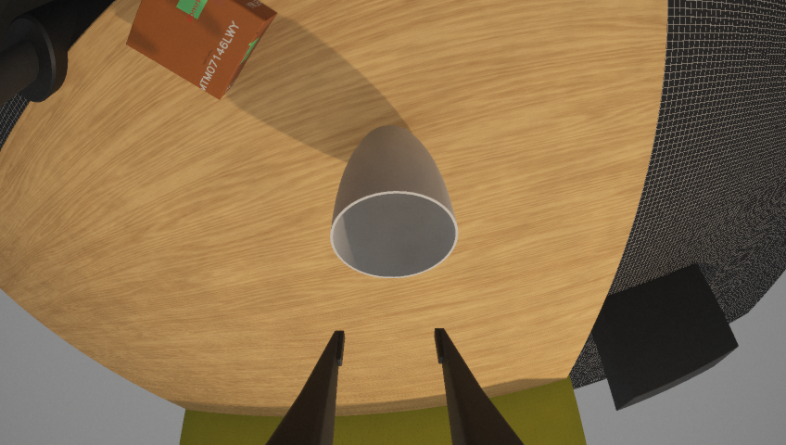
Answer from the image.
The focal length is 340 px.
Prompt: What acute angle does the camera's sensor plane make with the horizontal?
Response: 45°

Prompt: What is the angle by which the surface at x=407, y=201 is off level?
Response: 78°

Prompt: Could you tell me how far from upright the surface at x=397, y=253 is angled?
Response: 2°

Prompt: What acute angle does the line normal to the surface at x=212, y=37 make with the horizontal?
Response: 90°

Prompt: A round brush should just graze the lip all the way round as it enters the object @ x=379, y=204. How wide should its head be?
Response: 74 mm

